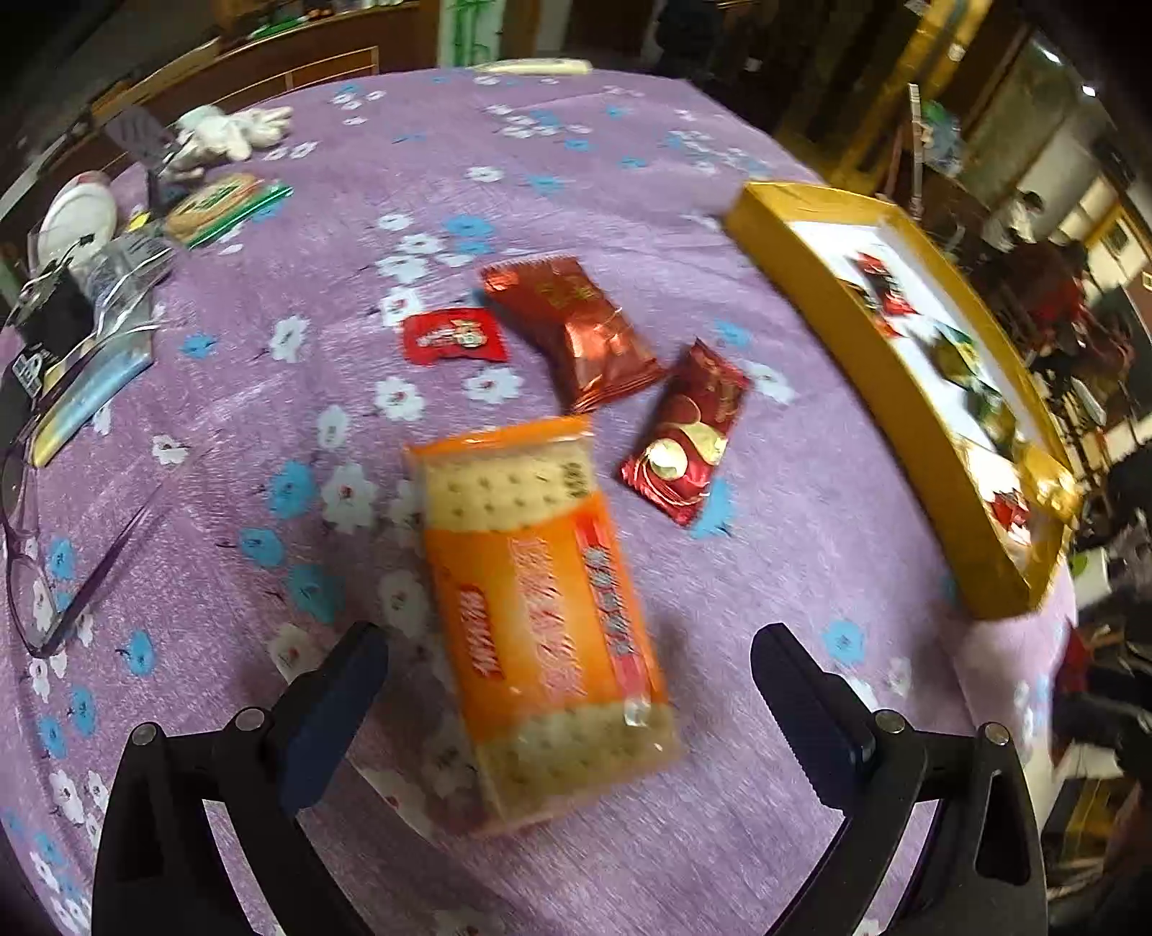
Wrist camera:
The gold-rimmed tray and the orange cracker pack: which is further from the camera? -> the gold-rimmed tray
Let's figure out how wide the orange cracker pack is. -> 57 mm
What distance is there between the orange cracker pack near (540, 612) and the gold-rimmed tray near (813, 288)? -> 231 mm
